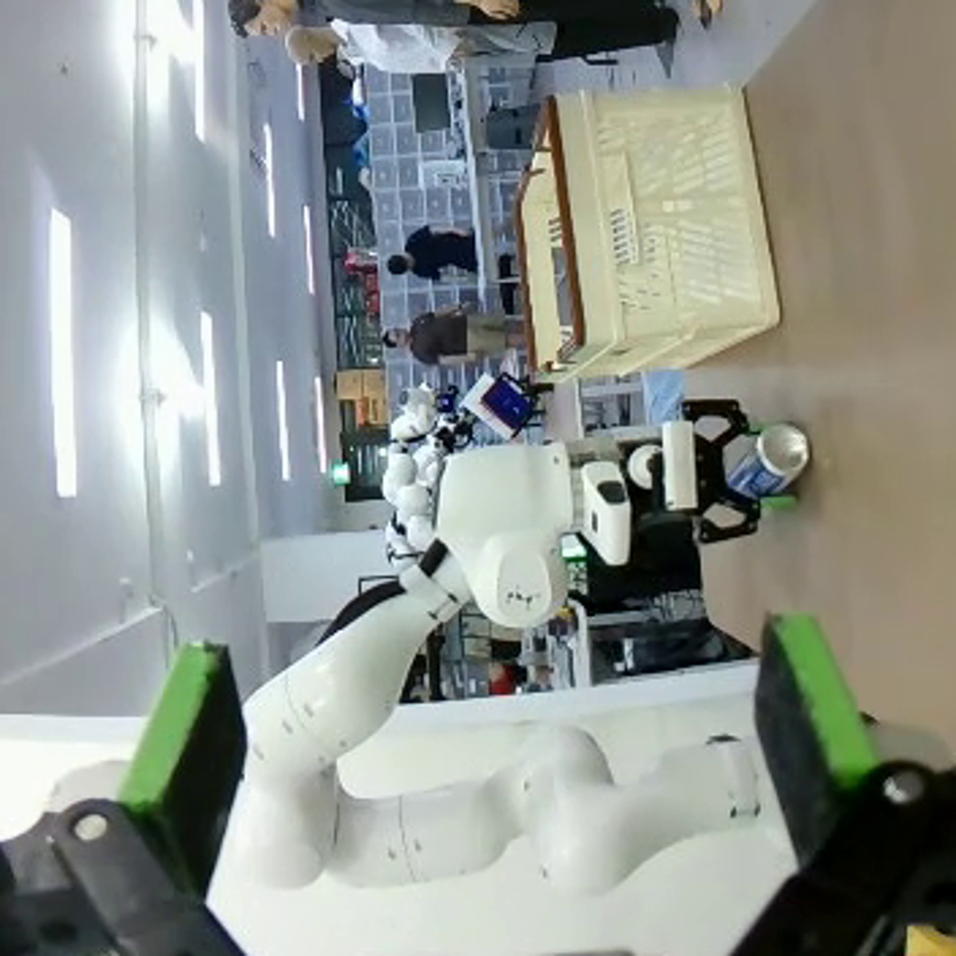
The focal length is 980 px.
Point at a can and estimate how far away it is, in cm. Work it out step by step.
Position in the image: (778, 454)
Opposite edges: (748, 494), (798, 429)
Size in pixels = √((798 - 748)² + (494 - 429)²) = 82 px
Real size ≈ 7.5 cm
Depth = focal length · real size / size in pixels = 980 · 7.5 / 82 = 89.6 cm
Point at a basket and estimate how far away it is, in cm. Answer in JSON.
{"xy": [636, 210], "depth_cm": 89.8}
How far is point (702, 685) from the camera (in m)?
2.01
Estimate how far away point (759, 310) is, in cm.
89.7
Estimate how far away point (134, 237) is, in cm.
407.9
